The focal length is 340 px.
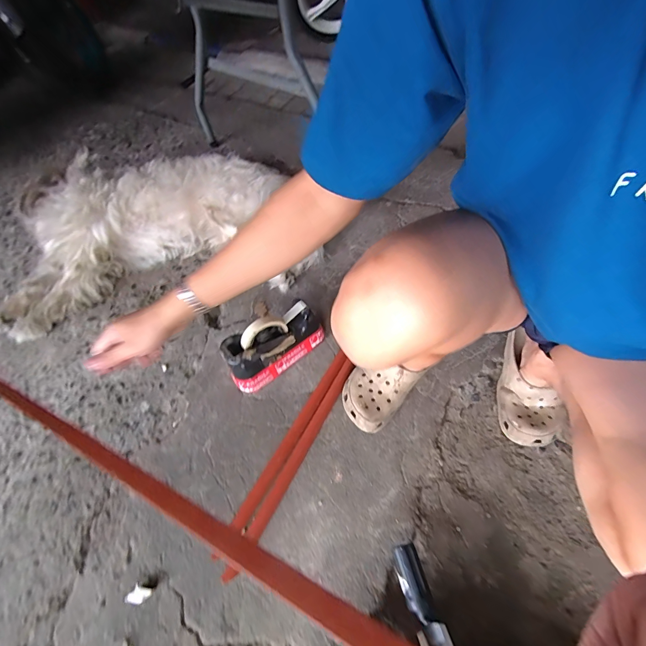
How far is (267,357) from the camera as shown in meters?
0.644

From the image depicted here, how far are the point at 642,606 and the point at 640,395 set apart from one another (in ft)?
0.773

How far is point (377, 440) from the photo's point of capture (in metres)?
0.626

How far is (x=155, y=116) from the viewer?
54.30 inches

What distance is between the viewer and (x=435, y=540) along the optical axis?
54.4 centimetres

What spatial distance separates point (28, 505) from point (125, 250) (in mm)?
566

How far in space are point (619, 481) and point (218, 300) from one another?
47.8 centimetres

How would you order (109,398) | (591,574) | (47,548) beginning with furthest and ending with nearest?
(109,398) > (47,548) > (591,574)

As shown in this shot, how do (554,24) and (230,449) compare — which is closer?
(554,24)

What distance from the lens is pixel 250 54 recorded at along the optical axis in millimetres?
1586

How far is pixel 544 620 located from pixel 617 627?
1.333ft

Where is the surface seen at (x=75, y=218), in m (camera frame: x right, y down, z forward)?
(-0.593, -0.250, 0.809)

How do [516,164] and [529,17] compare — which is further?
[516,164]

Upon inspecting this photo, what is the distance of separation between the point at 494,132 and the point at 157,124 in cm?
148.6

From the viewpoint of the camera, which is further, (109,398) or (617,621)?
(109,398)

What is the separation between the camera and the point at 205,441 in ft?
2.117

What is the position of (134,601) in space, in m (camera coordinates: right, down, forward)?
(-0.286, 0.423, 0.514)

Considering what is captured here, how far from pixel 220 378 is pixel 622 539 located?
25.22 inches

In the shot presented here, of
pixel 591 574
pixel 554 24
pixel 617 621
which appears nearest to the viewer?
pixel 554 24

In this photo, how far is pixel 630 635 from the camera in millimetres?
187

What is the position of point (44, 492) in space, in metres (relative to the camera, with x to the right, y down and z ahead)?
(-0.502, 0.307, 0.611)

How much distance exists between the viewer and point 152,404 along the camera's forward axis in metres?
0.697

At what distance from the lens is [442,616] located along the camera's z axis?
49.8 centimetres
